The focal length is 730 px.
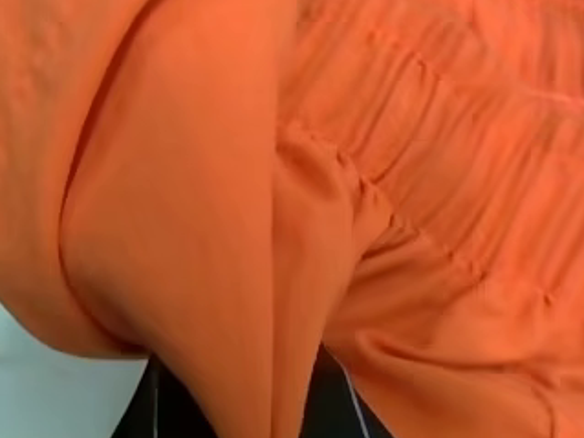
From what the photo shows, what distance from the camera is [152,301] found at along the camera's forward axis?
0.067 metres

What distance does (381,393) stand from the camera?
10.1cm

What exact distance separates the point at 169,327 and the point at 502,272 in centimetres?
6.5

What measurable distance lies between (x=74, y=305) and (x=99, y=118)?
0.021 metres

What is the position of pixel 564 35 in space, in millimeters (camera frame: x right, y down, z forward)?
(52, -35, 153)

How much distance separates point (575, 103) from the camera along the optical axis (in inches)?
5.76

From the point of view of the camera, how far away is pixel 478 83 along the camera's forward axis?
0.423 ft

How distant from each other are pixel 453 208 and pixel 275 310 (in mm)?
54

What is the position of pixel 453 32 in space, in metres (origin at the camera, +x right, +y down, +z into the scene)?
(0.027, -0.031, 0.133)

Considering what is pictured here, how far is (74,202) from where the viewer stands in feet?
0.244

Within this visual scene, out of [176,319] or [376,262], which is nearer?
[176,319]

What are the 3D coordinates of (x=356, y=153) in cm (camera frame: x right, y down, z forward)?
(0.9, -1.0, 11.4)

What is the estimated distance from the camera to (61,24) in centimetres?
8.6

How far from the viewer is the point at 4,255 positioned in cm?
7.7

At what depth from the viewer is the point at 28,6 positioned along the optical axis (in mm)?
90

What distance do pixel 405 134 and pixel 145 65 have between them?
0.051 metres

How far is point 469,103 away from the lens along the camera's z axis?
12.5 centimetres

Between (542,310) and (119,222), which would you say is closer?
(119,222)

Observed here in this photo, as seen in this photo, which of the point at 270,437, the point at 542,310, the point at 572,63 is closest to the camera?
the point at 270,437

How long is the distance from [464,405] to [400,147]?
40 millimetres

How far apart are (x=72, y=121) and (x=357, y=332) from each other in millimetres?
50

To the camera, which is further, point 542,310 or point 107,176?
point 542,310

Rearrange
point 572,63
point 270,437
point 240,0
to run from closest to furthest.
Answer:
point 270,437 < point 240,0 < point 572,63
